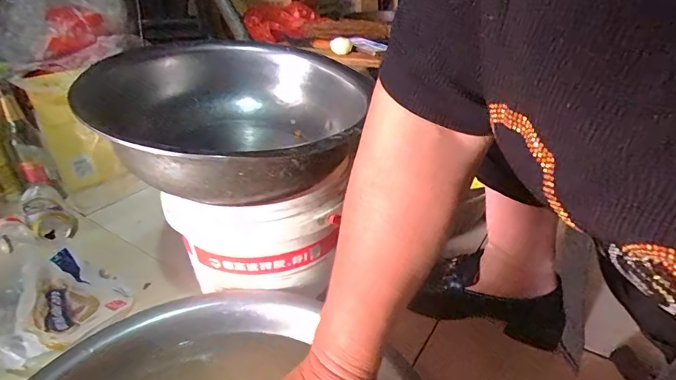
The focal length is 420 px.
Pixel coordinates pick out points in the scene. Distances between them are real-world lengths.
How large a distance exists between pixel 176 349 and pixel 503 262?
42.0 cm

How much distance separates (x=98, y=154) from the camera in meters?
0.936

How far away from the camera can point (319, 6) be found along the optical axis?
1521 millimetres

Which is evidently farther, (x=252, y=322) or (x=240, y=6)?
(x=240, y=6)

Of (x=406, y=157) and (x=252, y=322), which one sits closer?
(x=406, y=157)

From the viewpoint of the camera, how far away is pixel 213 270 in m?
0.517

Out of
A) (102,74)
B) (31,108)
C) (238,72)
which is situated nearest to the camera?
(102,74)

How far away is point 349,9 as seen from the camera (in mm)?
1666

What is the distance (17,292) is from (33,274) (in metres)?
0.043

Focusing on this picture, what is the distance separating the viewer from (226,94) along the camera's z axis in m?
0.643

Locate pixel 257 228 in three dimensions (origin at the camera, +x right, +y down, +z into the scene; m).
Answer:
(-0.088, 0.041, 0.461)

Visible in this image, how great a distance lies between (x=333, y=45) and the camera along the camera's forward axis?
3.423 feet

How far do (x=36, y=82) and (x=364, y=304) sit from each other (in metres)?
0.841

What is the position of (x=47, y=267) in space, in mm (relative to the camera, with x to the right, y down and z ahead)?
(-435, 116, 635)

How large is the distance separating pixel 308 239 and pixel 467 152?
0.250 metres

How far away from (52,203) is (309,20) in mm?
961

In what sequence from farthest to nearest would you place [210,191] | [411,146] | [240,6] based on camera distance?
[240,6] > [210,191] > [411,146]

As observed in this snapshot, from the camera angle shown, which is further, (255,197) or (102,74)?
(102,74)

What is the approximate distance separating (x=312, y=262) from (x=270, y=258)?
0.056 m

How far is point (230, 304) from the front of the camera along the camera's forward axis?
1.639 ft

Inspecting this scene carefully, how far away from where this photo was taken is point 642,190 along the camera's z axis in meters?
0.263

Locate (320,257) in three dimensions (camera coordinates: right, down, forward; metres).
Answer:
(-0.022, 0.084, 0.527)

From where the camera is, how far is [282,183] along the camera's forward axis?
0.434 metres
